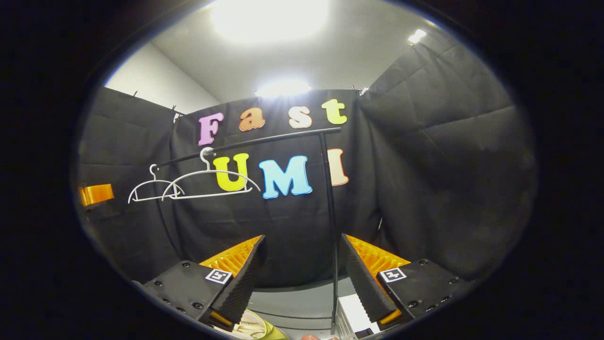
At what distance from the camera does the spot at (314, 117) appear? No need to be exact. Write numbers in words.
One hundred sixteen centimetres.
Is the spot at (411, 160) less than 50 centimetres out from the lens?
No.
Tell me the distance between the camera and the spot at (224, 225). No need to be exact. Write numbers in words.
Ninety-eight centimetres.
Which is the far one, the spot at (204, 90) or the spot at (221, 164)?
The spot at (204, 90).
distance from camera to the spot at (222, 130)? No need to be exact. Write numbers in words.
One hundred eight centimetres.
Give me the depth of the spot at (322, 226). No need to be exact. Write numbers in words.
One hundred seven centimetres.
